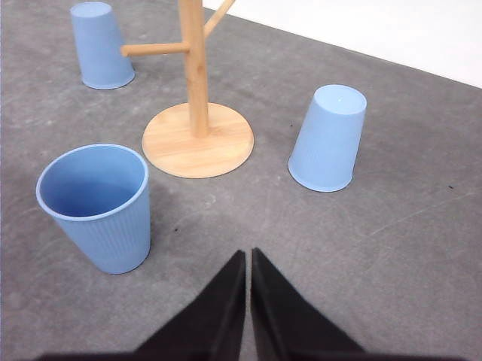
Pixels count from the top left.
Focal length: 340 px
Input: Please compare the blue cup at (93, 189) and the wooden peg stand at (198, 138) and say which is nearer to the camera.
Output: the blue cup
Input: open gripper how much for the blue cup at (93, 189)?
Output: about 112 mm
